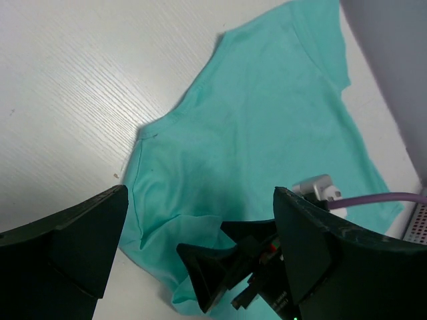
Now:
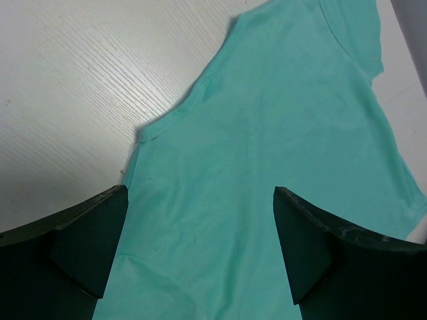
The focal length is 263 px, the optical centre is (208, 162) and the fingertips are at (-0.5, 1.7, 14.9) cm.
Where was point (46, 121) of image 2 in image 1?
[46, 129]
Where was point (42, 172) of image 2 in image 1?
[42, 175]
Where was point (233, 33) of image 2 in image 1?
[220, 47]
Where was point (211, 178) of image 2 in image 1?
[204, 173]
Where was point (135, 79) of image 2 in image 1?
[127, 91]
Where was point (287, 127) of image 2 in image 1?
[269, 130]
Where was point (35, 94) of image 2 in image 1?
[36, 104]
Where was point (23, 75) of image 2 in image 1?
[26, 88]
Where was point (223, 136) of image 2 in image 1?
[214, 136]
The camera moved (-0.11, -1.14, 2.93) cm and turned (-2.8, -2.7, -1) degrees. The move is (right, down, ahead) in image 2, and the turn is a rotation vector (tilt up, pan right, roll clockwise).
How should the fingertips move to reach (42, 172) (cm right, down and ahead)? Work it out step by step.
Same point in image 1: (42, 175)
Lens distortion: small
With the camera's turn undone = (42, 175) rotated by (2.8, 2.7, 1) degrees = (59, 159)
Shift in x = 59 - 42 = 17 px
Pixels from centre = 59 - 208 = -149 px
Depth = (focal length * move right - pixels from centre * move ahead) / shift = (263 * (-0.11) - (-149) * 2.93) / 17 = (-28.93 - (-436.57)) / 17 = 407.64 / 17 = 24.0 cm
Right of the camera ~ -15.4 cm
Down from the camera ~ 0.9 cm
From the fingertips = (right, down, depth) - fingertips = (-15.4, 0.9, 24.0) - (-0.5, 1.7, 14.9) = (-14.9, -0.8, 9.1) cm
If I closed now, would that point be between the fingertips? no
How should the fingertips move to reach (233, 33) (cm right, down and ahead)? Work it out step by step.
Same point in image 1: (220, 47)
Lens distortion: small
With the camera's turn undone = (220, 47) rotated by (2.8, 2.7, 1) degrees = (235, 31)
Shift in x = 235 - 233 = 2 px, too small to triangulate
Estimated depth ~ 30.9 cm
Right of the camera = (x - centre x) * depth / focal length = (233 - 208) * 30.9 / 263 = 2.9 cm
Down from the camera = (y - centre y) * depth / focal length = (33 - 162) * 30.9 / 263 = -15.2 cm
From the fingertips = (right, down, depth) - fingertips = (2.9, -15.2, 30.9) - (-0.5, 1.7, 14.9) = (3.4, -16.9, 16.0) cm
If I closed now, would that point be between the fingertips? no
